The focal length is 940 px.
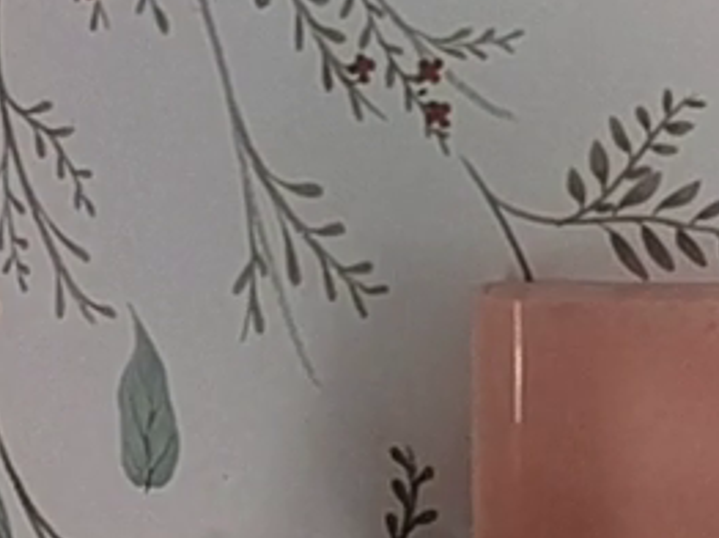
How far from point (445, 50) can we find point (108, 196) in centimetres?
5.7

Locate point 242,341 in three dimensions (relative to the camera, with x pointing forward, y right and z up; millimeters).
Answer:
(142, -18, -11)

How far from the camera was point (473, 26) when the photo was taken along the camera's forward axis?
0.133 m

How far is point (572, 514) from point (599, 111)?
0.058 meters

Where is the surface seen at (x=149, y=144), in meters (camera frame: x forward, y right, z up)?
(0.143, -0.033, 0.019)

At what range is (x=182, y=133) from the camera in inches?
5.57

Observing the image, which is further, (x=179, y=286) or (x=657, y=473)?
(x=179, y=286)

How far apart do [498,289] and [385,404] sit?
0.031 metres

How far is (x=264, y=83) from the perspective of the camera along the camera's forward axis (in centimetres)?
13.9

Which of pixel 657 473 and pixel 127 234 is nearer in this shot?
pixel 657 473

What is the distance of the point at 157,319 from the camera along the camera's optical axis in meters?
0.144

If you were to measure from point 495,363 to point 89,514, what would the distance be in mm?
78

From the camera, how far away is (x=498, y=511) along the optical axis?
0.111m

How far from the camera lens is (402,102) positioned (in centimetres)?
13.5

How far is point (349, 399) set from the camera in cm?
13.9

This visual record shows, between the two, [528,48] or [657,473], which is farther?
[528,48]

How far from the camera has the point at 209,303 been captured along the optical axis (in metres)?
0.142
